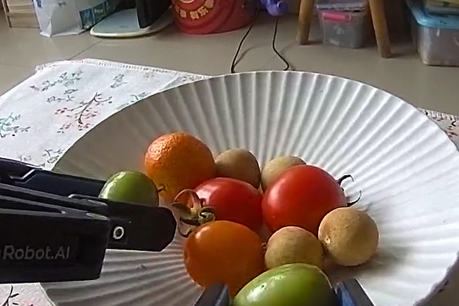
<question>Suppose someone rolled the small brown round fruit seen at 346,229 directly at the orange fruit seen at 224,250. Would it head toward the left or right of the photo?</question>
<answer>Left</answer>
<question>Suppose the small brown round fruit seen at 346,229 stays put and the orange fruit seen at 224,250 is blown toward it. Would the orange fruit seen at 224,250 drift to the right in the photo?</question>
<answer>Yes</answer>
